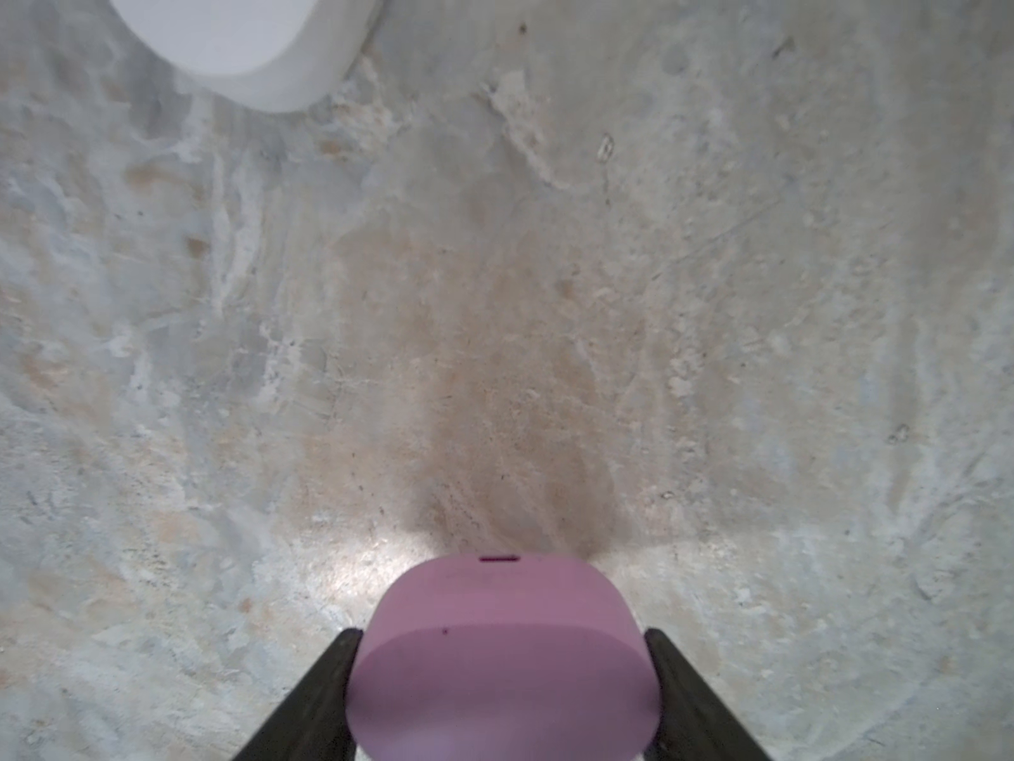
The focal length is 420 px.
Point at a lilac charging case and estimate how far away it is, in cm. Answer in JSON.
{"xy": [504, 667], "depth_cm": 7.5}
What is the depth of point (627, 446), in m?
0.108
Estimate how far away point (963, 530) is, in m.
0.109
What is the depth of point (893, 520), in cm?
11.0
